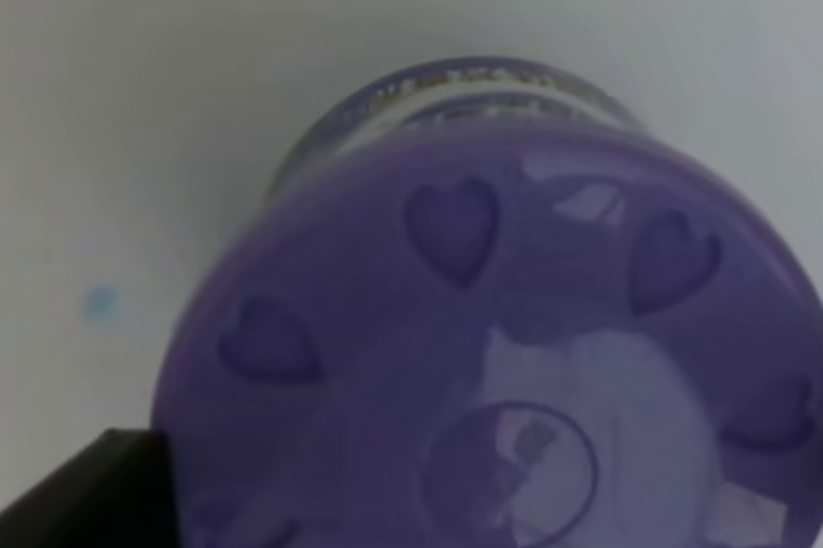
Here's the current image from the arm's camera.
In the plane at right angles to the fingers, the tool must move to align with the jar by 0.2 cm left and 1.6 cm up.
